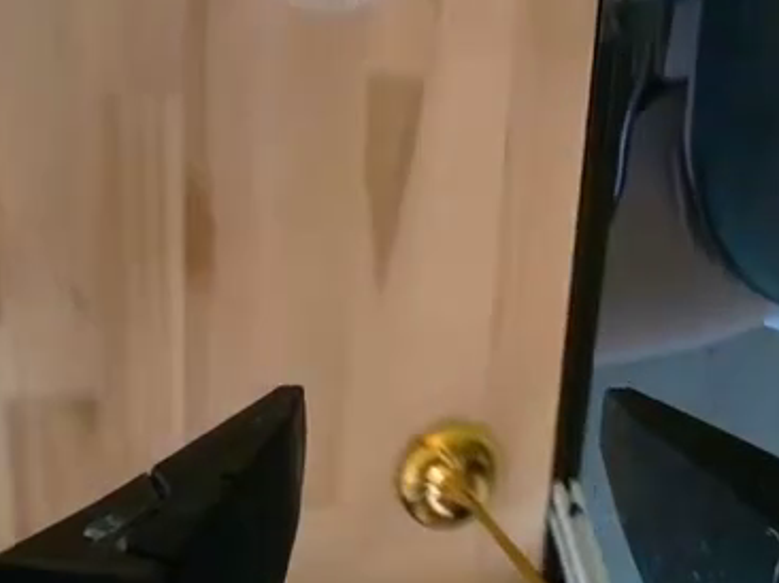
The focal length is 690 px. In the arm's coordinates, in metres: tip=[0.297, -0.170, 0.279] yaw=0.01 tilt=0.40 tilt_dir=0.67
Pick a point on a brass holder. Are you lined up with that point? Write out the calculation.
Brass holder: at (450, 475)
Going straight down, the gripper lands at: (253, 295)
Offset right in the picture ≈ 0.115 m
Offset up in the picture ≈ -0.113 m
Picture right, in the arm's axes = (cos(yaw), sin(yaw)) = (cos(0.01), sin(0.01)) = (1.000, 0.010)
Picture up, in the arm's axes = (-sin(yaw), cos(yaw)) = (-0.010, 1.000)
Move = offset right × picture right + offset up × picture up = 0.115 × (1.000, 0.010) + (-0.113) × (-0.010, 1.000) = (0.116, -0.112) m
Goal = tip + move = (0.297, -0.170) + (0.116, -0.112) = (0.413, -0.282) m
Length of the move = √(0.116² + (-0.112)²) = 0.161 m
Lined up (within 0.02 m)? 0.161 ≥ 0.02, so no
